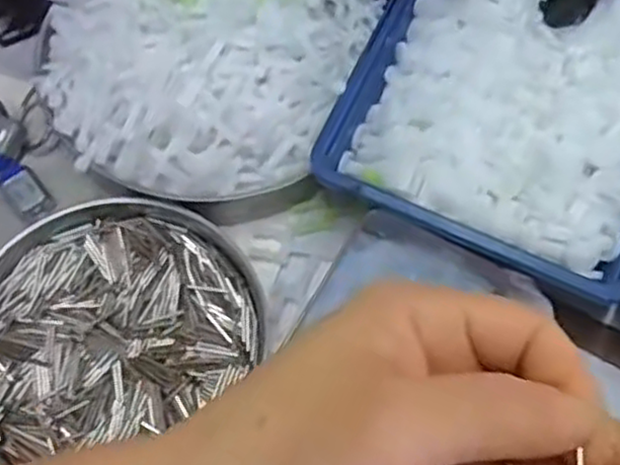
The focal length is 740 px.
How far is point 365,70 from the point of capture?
13.29 inches

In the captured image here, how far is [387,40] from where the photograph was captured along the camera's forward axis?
0.343 m

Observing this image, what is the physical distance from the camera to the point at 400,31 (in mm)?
346

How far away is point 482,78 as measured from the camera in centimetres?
33.0

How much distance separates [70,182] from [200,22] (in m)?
0.110

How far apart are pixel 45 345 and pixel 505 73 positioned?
9.35 inches

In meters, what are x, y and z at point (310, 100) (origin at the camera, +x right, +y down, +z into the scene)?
(0.000, -0.062, 0.346)

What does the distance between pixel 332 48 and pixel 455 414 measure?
23.5 centimetres

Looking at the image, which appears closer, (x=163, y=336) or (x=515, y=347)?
(x=515, y=347)

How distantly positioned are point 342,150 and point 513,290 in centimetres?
9.9

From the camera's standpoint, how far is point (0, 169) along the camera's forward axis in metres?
0.372

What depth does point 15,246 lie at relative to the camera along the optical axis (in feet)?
1.109

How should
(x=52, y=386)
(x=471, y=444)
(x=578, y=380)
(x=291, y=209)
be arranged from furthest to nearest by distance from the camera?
1. (x=291, y=209)
2. (x=52, y=386)
3. (x=578, y=380)
4. (x=471, y=444)

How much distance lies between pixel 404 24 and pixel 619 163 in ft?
0.377

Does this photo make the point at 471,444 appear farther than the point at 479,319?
No

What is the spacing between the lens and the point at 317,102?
1.137 ft

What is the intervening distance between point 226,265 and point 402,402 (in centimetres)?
18.8

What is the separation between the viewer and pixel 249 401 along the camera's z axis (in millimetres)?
191

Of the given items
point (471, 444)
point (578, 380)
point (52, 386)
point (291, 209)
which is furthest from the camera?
point (291, 209)

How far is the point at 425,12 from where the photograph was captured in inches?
13.98

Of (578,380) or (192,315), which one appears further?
(192,315)

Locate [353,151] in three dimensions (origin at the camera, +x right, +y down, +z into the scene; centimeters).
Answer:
(2.0, -3.8, 34.3)

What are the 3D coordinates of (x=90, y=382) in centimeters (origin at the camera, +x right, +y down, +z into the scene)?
(-9.8, 6.7, 32.4)
